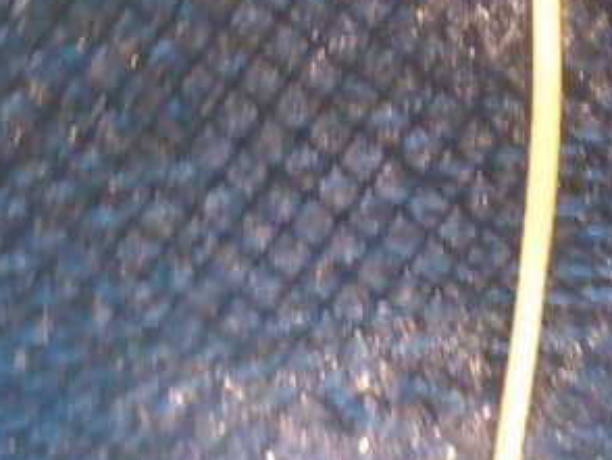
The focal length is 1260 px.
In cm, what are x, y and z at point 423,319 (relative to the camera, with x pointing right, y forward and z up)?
(2.6, 28.5, -2.0)

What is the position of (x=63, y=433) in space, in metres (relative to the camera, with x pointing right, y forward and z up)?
(-0.054, 0.290, -0.046)

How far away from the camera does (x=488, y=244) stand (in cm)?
28.2

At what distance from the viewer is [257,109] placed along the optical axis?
0.901 feet

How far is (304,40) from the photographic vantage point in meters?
0.272

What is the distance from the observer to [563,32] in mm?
271

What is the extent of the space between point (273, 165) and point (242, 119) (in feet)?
0.038

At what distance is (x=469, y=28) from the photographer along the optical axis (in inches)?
10.67

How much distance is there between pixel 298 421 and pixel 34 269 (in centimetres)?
6.7

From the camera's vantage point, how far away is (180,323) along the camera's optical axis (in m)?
0.284

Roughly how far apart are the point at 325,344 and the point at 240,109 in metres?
0.056

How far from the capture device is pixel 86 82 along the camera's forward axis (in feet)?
0.895

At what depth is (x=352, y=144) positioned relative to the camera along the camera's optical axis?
0.907 feet

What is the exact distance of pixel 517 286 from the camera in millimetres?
283

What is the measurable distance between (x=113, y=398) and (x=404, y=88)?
9.5 cm

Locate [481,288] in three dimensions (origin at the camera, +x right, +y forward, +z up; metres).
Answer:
(0.039, 0.283, -0.013)

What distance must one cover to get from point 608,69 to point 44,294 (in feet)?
0.432

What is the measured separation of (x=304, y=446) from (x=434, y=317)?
0.042 meters
